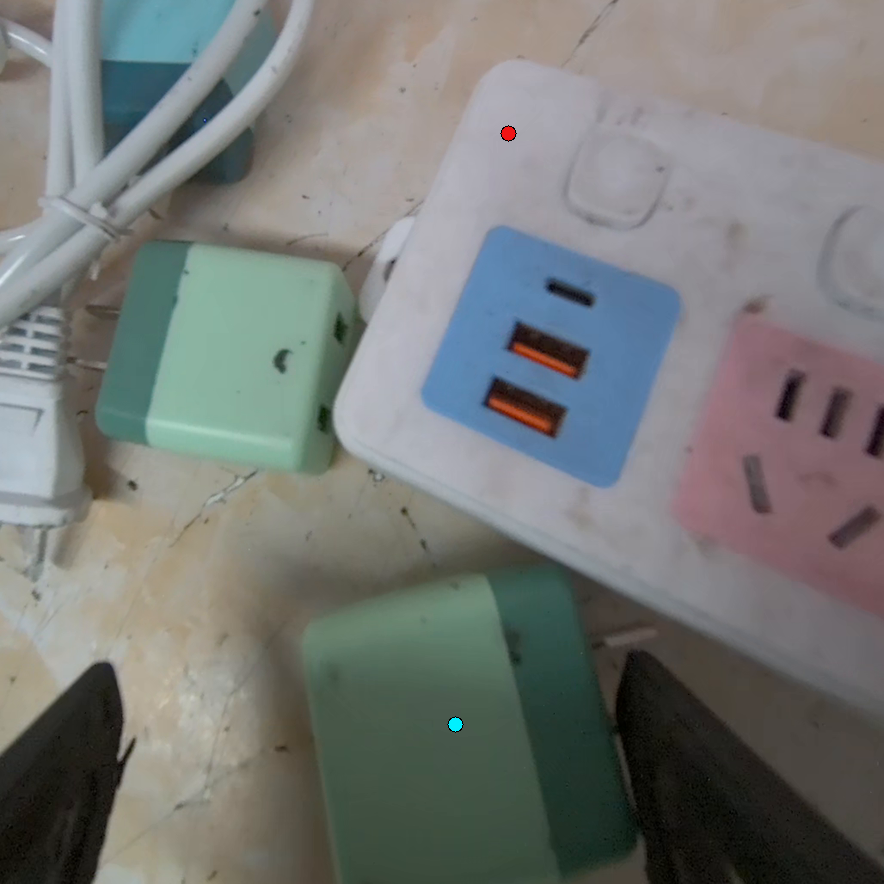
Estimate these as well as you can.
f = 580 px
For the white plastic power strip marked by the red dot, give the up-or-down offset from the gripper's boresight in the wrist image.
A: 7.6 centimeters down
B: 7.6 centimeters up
B
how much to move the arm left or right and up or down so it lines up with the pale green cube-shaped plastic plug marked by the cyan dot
1.6 centimeters to the right; 0.0 centimeters down.
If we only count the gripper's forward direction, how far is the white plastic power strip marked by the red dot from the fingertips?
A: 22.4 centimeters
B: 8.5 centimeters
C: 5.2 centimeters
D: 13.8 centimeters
C
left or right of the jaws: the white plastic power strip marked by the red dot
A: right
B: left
A
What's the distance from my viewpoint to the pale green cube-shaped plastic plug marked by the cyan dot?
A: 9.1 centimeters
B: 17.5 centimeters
A
